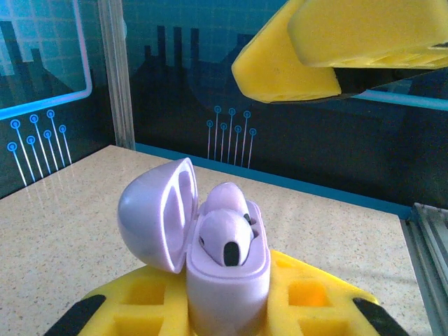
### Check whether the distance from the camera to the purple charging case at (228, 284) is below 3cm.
no

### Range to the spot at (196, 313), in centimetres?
It's about 6.2cm away.

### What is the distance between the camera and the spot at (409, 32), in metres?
0.072m from the camera.

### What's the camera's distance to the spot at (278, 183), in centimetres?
Looks like 63.8cm.

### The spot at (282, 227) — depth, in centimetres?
That's 48.1cm.

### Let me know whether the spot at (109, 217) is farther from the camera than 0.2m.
yes

